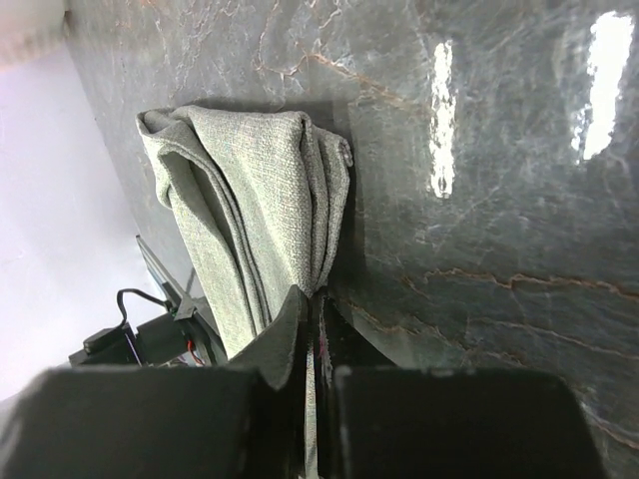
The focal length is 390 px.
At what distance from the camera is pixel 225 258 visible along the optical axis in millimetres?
221

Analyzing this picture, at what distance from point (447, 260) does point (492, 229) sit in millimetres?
17

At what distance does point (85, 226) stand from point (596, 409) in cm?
81.0

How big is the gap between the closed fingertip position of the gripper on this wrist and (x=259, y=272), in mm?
63

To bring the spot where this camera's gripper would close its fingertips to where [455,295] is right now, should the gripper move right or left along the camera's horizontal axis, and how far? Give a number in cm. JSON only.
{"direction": "right", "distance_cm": 3.8}

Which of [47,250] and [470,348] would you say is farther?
[47,250]

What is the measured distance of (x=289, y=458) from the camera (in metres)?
0.063

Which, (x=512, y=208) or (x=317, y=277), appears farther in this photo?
(x=317, y=277)

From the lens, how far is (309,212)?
5.05 inches

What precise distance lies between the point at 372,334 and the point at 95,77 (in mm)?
479

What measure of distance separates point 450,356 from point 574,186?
6.3 centimetres

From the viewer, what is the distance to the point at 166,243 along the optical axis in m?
0.478

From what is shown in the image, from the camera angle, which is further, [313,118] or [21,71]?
[21,71]

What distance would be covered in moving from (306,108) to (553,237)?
0.271 ft

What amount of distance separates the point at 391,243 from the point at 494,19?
0.207 feet

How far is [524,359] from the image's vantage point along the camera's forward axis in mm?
91

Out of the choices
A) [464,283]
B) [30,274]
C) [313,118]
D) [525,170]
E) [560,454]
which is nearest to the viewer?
[560,454]

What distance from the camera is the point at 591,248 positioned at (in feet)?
0.227

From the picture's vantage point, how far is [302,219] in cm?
12.8

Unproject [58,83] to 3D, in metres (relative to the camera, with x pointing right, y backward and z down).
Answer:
(-0.425, -0.634, -0.258)

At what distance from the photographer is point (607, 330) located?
72 mm

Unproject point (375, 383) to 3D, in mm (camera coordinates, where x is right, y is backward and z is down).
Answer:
(5, -33, 12)

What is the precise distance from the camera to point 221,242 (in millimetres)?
216

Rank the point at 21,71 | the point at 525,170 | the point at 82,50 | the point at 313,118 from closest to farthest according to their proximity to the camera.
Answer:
the point at 525,170, the point at 313,118, the point at 82,50, the point at 21,71

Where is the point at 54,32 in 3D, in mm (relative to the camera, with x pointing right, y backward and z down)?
(-318, -467, -252)

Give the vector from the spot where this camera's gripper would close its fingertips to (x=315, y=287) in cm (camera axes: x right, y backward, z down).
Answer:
(0.1, 1.0, -0.4)

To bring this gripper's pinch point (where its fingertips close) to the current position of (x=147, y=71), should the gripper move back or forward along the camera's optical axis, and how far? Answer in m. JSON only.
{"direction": "forward", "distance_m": 0.115}
